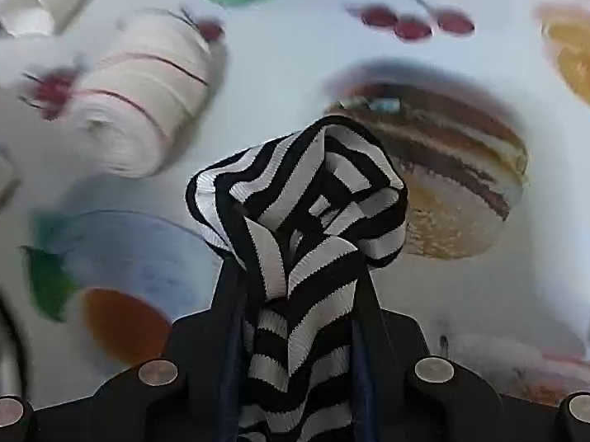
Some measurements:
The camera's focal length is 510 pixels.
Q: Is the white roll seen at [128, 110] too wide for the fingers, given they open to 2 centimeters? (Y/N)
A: Y
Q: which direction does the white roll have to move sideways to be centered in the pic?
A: right
